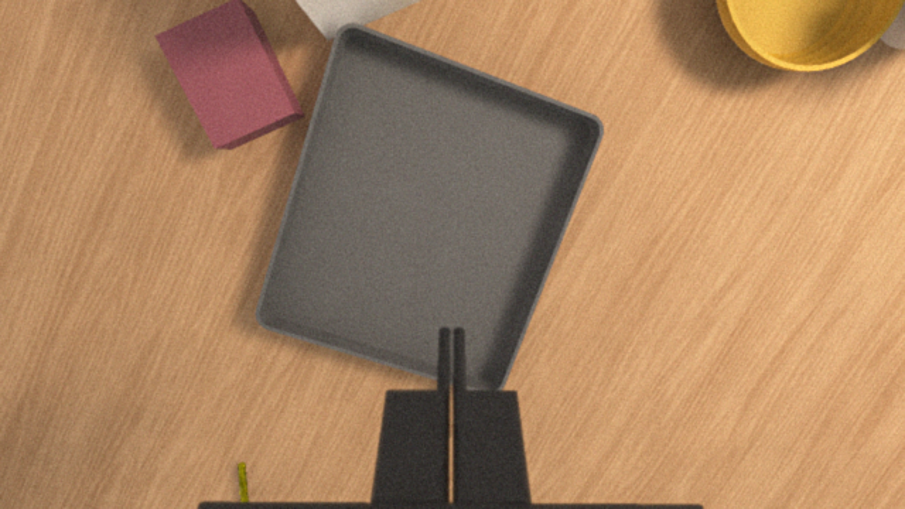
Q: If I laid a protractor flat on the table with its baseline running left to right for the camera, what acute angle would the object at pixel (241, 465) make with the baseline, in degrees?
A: About 90°
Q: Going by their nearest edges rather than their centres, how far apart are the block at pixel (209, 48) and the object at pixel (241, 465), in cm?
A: About 19.7 centimeters
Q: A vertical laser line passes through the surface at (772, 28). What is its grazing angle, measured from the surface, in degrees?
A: About 90°
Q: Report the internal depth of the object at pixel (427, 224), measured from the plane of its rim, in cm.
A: About 1.7 centimeters
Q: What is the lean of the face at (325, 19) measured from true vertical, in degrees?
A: About 0°
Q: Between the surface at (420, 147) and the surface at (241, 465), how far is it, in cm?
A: About 23.0 centimeters
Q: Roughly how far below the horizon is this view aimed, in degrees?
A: About 78°
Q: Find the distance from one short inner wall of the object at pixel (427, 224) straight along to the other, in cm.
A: About 17.0 centimeters
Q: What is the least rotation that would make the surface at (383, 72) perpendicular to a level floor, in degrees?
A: About 90°
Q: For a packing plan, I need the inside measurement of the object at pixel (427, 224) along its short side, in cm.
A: About 14.9 centimeters
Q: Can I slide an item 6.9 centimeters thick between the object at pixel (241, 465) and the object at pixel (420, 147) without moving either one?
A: Yes
